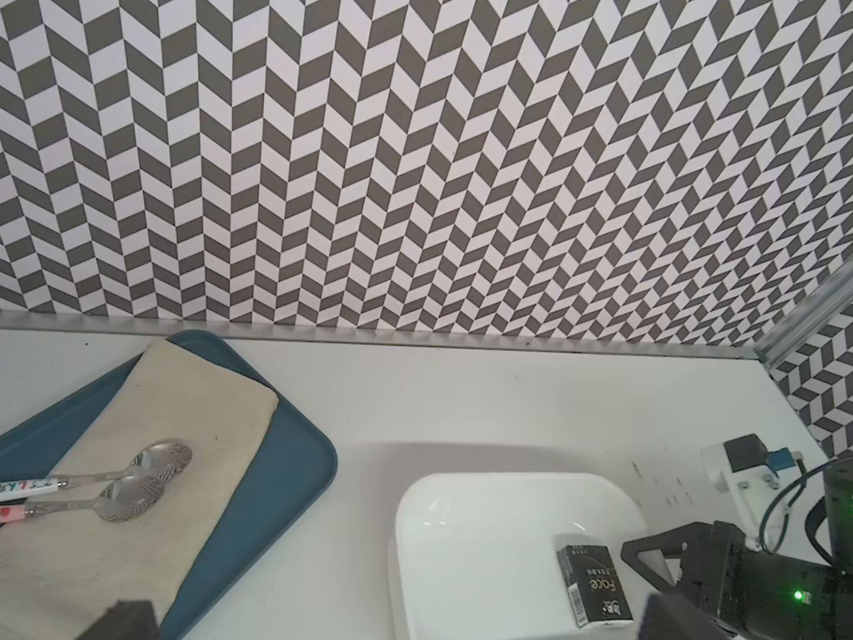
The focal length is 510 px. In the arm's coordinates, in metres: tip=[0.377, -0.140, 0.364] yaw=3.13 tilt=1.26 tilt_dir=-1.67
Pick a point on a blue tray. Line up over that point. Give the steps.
Blue tray: pixel (279, 465)
Spot straight below the gripper: below the picture
Error right in the picture ≈ 0.016 m
Error up in the picture ≈ 0.213 m
Picture right, in the arm's axes = (cos(yaw), sin(yaw)) = (cos(3.13), sin(3.13)) = (-1.000, 0.012)
Picture up, in the arm's axes = (-sin(yaw), cos(yaw)) = (-0.012, -1.000)
Move = error right × picture right + error up × picture up = 0.016 × (-1.000, 0.012) + 0.213 × (-0.012, -1.000) = (-0.019, -0.213) m
Target = tip + move = (0.377, -0.140) + (-0.019, -0.213) = (0.358, -0.353) m
Length of the move = √((-0.019)² + (-0.213)²) = 0.214 m
Lined up before moving (within 0.02 m)? 0.214 ≥ 0.02, so no
